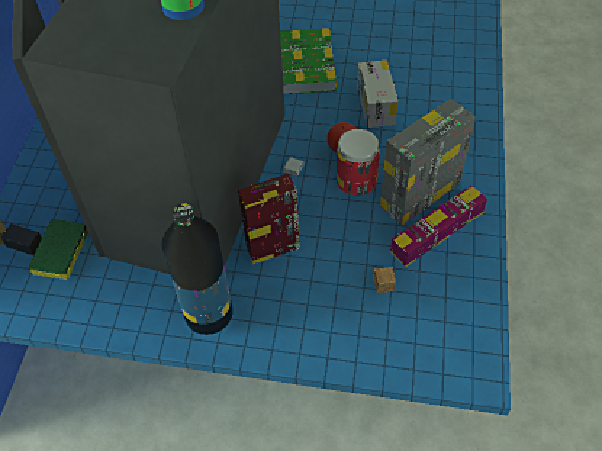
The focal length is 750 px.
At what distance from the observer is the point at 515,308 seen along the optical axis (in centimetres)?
205.5

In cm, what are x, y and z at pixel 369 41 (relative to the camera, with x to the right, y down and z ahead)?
(15.9, -43.2, 173.3)

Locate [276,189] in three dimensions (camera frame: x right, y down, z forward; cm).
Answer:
(-4.2, -6.2, 126.4)

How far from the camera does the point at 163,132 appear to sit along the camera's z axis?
1.035m

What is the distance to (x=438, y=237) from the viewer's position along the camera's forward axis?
139.1 centimetres

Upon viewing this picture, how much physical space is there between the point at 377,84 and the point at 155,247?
581 millimetres

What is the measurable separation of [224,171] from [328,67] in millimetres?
502

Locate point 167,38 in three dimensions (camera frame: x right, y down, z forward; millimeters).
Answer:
(-183, -258, 1005)

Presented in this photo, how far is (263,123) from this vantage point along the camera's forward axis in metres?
1.443

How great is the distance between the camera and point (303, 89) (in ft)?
5.371

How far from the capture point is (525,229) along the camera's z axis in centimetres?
219.4

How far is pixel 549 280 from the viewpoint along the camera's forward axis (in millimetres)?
2100

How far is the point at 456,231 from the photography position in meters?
1.428

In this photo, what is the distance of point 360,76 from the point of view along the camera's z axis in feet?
5.190

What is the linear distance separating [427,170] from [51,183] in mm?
761
